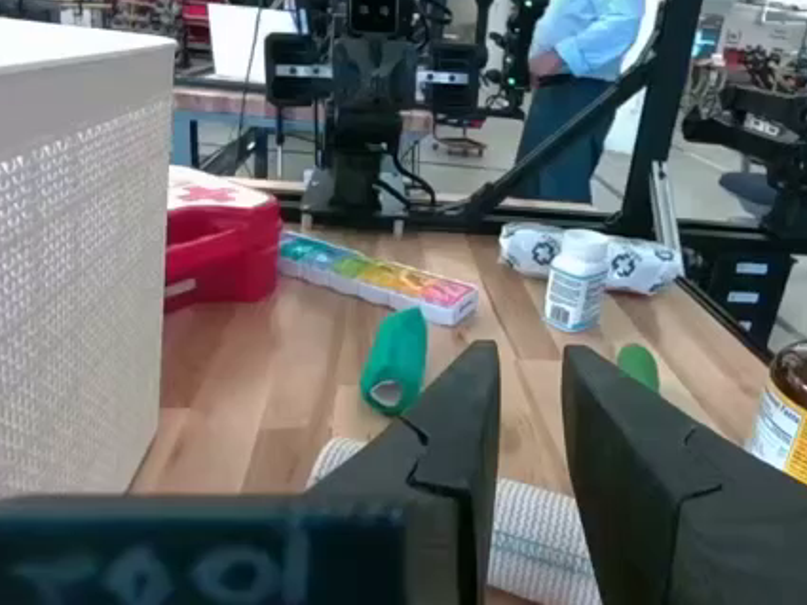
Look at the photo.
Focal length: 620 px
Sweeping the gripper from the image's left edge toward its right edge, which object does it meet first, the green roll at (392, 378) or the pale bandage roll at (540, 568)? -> the green roll
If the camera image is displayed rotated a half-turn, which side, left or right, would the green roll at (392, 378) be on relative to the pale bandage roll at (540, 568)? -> right
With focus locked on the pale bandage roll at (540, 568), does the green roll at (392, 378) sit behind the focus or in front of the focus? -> behind the focus
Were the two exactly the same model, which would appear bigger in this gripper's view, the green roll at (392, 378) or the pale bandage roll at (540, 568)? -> the pale bandage roll
